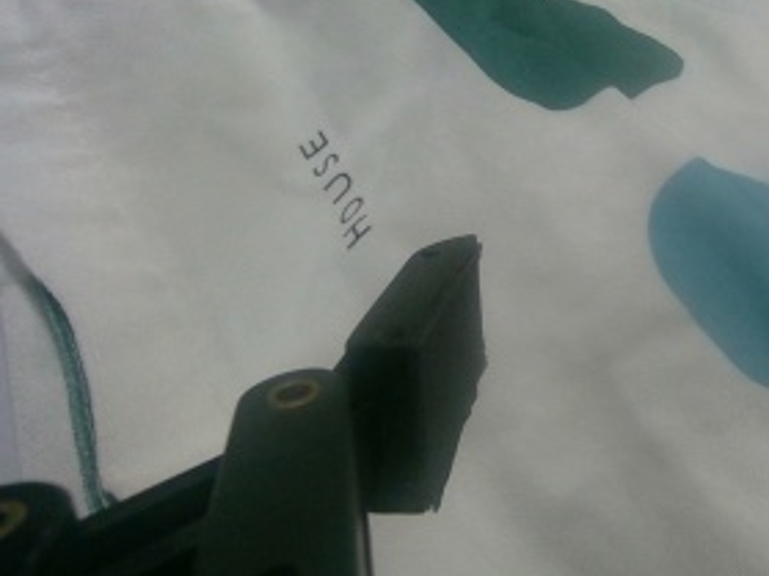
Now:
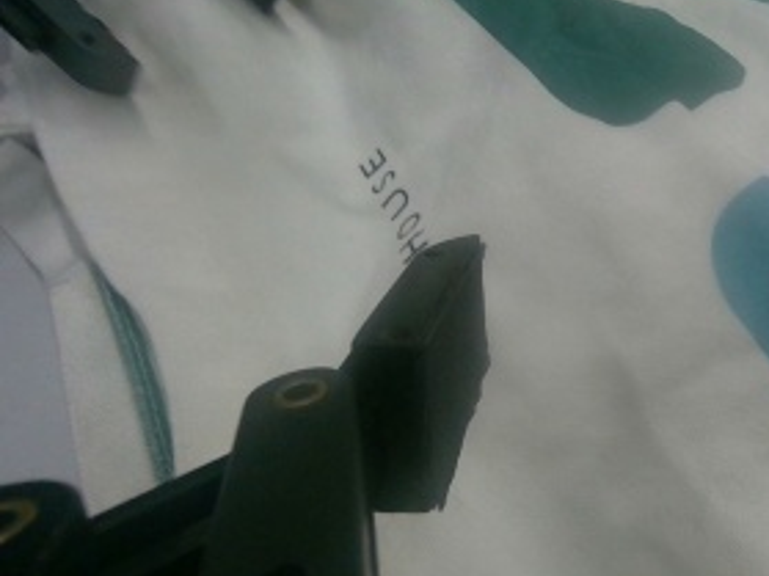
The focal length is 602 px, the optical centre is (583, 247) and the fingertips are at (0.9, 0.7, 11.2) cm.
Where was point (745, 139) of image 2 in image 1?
[681, 123]
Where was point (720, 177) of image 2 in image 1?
[656, 160]
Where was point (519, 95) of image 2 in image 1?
[459, 79]
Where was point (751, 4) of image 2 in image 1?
out of view
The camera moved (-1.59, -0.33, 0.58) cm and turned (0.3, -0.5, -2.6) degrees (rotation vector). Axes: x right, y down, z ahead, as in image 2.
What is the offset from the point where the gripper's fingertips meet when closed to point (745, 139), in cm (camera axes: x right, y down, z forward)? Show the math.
Match in image 1: (681, 123)
Lens distortion: small
Corrected for the turn = (681, 123) rotated by (-0.3, 0.5, 2.6) degrees = (692, 131)
Shift in x = 692 - 745 = -53 px
Pixels from centre = 692 - 583 = 109 px
Depth = (focal length * move right - pixels from centre * move ahead) / shift = (602 * (-1.59) - 109 * 0.58) / (-53) = (-957.18 - 63.22) / (-53) = -1020.4 / (-53) = 19.3 cm
Right of the camera = (x - centre x) * depth / focal length = (745 - 583) * 19.3 / 602 = 5.2 cm
Down from the camera = (y - centre y) * depth / focal length = (139 - 247) * 19.3 / 602 = -3.5 cm
From the fingertips = (right, down, depth) - fingertips = (5.2, -3.5, 19.3) - (0.9, 0.7, 11.2) = (4.3, -4.2, 8.1) cm
Would closing now pinch that exact spot? no
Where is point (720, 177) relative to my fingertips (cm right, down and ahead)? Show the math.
Match in image 1: (656, 160)
Lens distortion: small
Corrected for the turn = (656, 160) rotated by (-0.3, 0.5, 2.6) degrees = (665, 167)
Shift in x = 665 - 720 = -55 px
Pixels from centre = 665 - 583 = 82 px
Depth = (focal length * move right - pixels from centre * move ahead) / shift = (602 * (-1.59) - 82 * 0.58) / (-55) = (-957.18 - 47.56) / (-55) = -1004.74 / (-55) = 18.3 cm
Right of the camera = (x - centre x) * depth / focal length = (720 - 583) * 18.3 / 602 = 4.2 cm
Down from the camera = (y - centre y) * depth / focal length = (177 - 247) * 18.3 / 602 = -2.1 cm
From the fingertips = (right, down, depth) - fingertips = (4.2, -2.1, 18.3) - (0.9, 0.7, 11.2) = (3.3, -2.8, 7.1) cm
Would closing now pinch that exact spot? no
